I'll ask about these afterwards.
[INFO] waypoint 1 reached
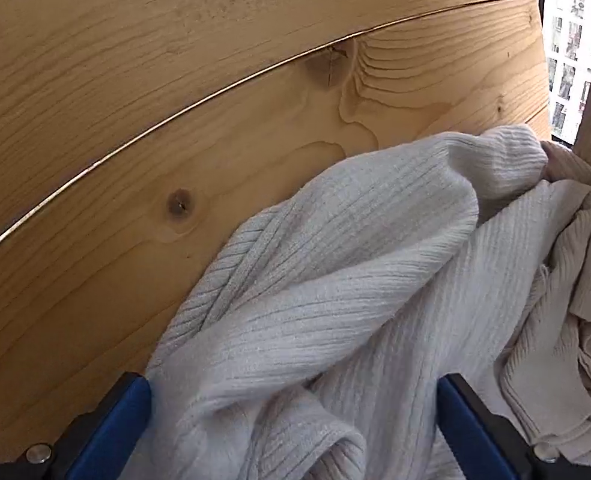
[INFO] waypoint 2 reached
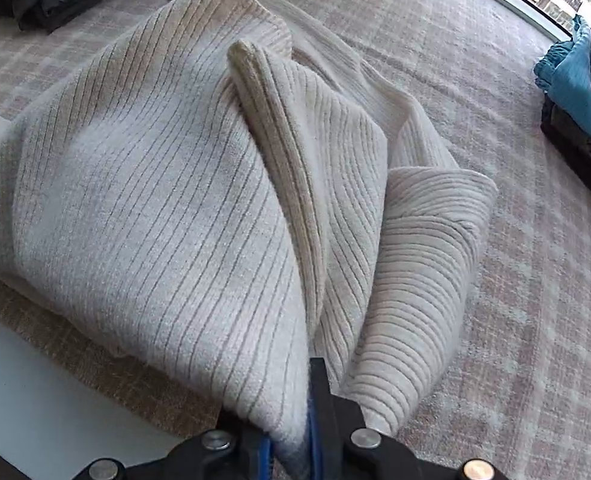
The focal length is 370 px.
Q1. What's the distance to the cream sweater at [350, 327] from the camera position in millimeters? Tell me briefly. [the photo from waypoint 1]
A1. Around 98 millimetres.

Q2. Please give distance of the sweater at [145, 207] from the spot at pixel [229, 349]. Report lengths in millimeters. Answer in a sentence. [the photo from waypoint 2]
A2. It's about 51 millimetres.

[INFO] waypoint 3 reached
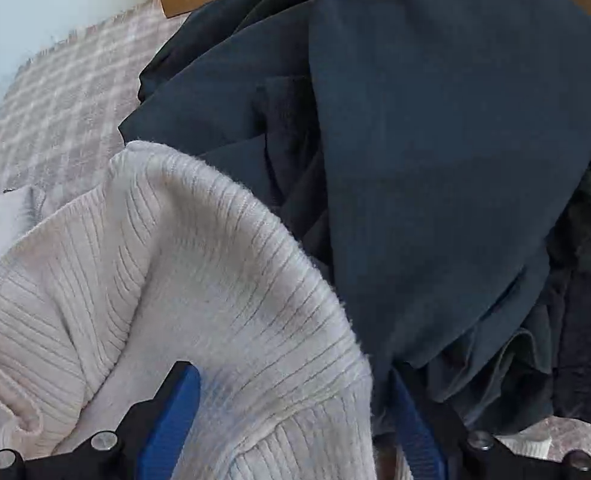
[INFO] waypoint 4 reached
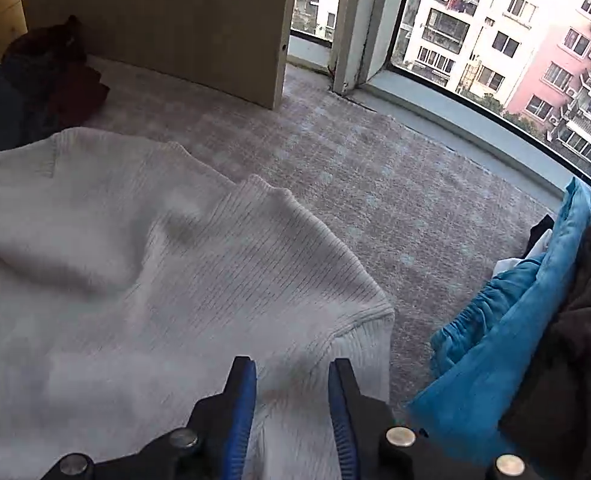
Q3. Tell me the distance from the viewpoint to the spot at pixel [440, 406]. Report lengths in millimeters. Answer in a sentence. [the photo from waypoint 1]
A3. It's 98 millimetres away.

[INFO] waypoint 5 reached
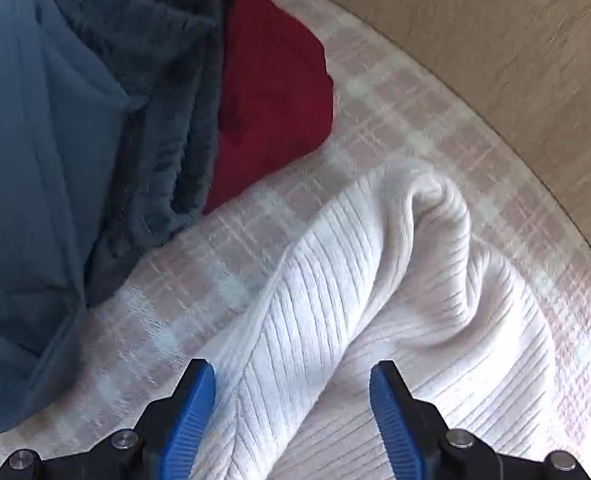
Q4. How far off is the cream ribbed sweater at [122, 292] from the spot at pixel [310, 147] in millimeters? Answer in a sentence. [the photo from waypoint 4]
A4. My estimate is 230 millimetres.

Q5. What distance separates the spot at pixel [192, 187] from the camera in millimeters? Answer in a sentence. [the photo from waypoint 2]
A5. It's roughly 110 millimetres from the lens.

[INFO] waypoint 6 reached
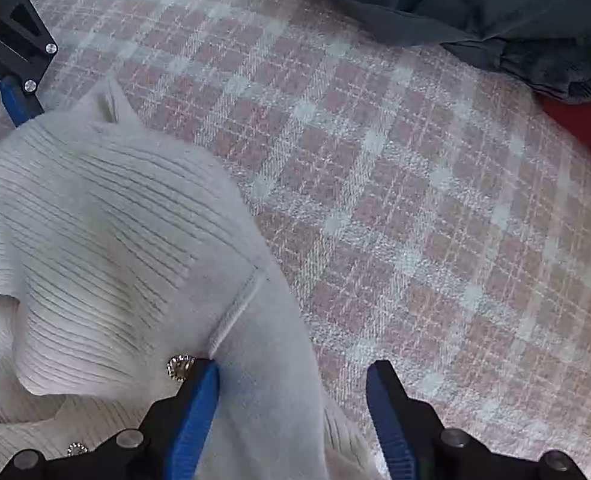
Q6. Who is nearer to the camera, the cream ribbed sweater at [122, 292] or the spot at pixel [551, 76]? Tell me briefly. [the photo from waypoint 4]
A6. Should be the cream ribbed sweater at [122, 292].

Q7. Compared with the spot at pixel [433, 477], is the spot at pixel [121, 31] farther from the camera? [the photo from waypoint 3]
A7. Yes

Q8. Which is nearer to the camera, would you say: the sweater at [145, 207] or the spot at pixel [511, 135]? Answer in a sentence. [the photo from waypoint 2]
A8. The sweater at [145, 207] is in front.

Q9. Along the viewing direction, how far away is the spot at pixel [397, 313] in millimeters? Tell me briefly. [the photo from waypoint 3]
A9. Estimated at 99 millimetres.

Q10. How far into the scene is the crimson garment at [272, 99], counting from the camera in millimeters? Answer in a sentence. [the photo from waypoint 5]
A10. It's 209 millimetres away.

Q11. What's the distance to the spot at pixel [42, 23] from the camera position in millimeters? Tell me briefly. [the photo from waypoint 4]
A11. Somewhere near 419 millimetres.

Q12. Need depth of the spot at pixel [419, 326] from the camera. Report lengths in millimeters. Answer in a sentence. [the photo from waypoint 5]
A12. It's 156 millimetres away.

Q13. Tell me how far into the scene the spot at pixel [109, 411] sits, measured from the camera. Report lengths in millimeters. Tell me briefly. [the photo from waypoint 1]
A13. 80 millimetres from the camera.

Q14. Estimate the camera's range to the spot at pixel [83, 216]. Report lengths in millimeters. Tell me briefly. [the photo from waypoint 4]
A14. 303 millimetres.

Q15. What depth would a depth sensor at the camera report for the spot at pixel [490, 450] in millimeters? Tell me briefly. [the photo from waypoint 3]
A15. 62 millimetres, roughly.

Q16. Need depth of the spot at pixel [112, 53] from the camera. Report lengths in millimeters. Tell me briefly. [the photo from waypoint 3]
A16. Roughly 311 millimetres.

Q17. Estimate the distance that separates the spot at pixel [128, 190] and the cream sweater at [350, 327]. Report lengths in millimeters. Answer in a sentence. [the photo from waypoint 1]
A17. I'd say 76 millimetres.

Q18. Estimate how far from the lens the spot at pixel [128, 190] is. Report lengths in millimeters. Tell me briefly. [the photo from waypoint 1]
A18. Around 102 millimetres.

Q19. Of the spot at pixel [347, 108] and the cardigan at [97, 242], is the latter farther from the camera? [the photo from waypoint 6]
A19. No

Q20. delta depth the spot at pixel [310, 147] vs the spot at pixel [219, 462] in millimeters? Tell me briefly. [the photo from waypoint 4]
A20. About 307 millimetres further away.

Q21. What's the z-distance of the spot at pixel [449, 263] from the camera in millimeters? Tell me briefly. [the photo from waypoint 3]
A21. Roughly 98 millimetres.

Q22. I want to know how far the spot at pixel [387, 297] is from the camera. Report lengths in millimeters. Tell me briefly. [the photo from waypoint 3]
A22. About 100 millimetres from the camera.

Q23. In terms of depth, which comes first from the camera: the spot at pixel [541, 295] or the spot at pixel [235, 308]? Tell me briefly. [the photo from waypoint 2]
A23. The spot at pixel [235, 308], it seems.

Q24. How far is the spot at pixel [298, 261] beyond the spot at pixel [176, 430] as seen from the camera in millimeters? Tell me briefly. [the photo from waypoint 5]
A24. 57 millimetres.

